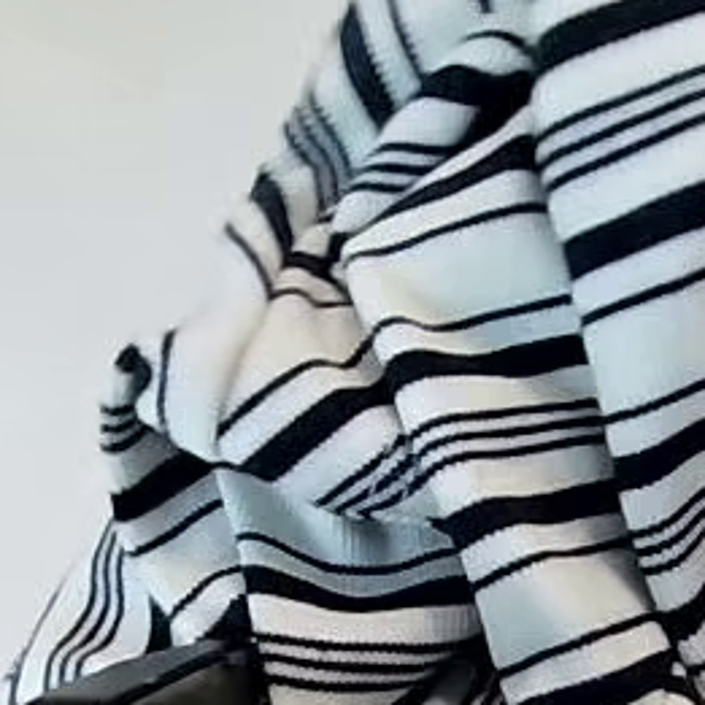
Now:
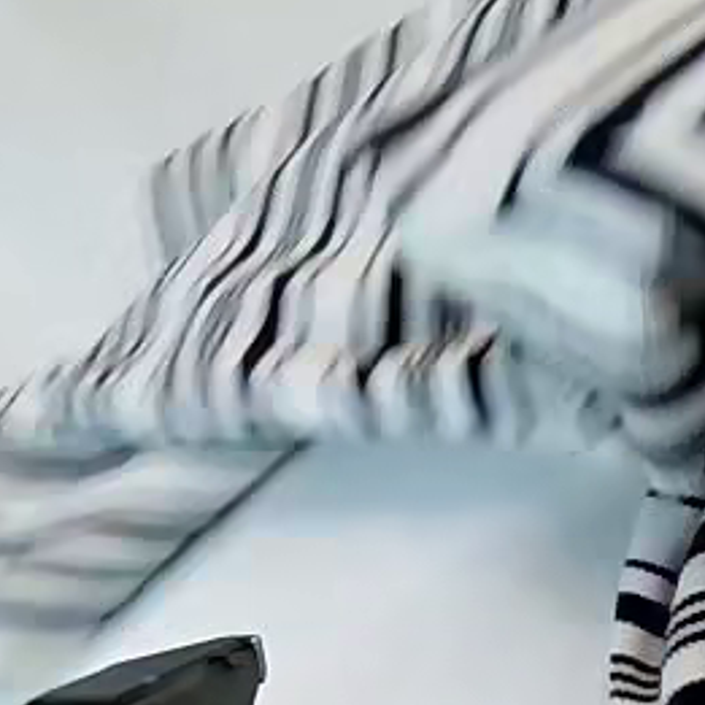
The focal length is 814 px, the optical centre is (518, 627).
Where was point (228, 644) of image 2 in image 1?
on the gripper
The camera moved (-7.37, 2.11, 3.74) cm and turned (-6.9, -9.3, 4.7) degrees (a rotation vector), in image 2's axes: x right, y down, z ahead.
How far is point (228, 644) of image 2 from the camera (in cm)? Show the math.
In image 1: it moves with the camera, so can't triangulate
Depth by eye ≈ 9.3 cm
